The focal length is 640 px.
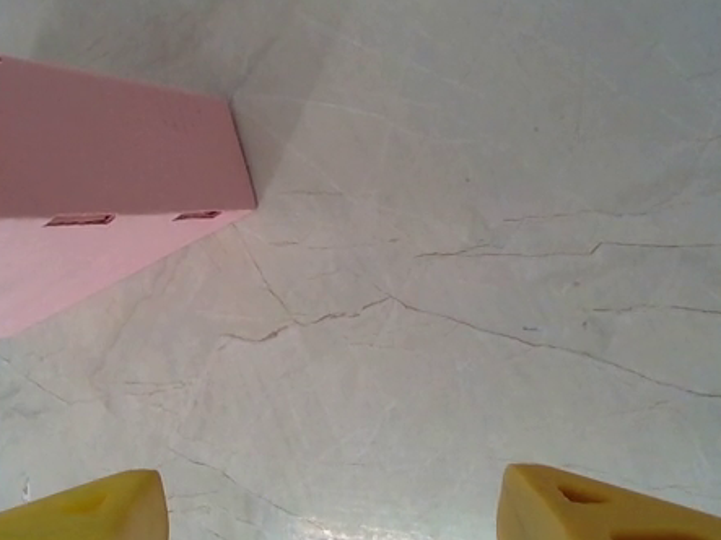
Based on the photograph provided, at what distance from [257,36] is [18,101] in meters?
0.094

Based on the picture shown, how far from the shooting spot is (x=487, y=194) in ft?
0.602

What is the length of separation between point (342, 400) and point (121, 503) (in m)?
0.133

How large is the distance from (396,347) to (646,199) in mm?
81

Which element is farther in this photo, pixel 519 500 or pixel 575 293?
pixel 575 293

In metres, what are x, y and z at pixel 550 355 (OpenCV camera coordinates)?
(0.052, 0.023, 0.178)

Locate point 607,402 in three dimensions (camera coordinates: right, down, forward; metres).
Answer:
(0.065, 0.035, 0.172)

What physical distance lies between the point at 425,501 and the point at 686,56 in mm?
141

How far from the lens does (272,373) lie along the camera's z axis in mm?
219

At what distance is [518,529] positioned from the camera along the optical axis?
8.6 centimetres

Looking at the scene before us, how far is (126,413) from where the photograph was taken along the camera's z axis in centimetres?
25.2

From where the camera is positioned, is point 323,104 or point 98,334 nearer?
point 323,104

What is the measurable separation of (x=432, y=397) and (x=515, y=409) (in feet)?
0.080

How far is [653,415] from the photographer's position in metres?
0.167

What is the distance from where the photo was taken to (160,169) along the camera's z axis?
0.180m

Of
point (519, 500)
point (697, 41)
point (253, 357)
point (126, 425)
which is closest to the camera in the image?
point (519, 500)

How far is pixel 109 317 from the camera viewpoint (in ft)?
0.834

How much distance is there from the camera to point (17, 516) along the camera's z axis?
0.243 feet

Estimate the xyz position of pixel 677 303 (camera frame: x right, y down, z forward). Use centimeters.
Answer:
(7.9, 0.8, 16.4)

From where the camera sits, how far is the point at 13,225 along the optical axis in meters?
0.138

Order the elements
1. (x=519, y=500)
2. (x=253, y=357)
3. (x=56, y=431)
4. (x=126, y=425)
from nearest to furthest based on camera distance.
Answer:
1. (x=519, y=500)
2. (x=253, y=357)
3. (x=126, y=425)
4. (x=56, y=431)

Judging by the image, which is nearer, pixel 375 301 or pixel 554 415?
pixel 554 415

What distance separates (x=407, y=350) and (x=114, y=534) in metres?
0.131
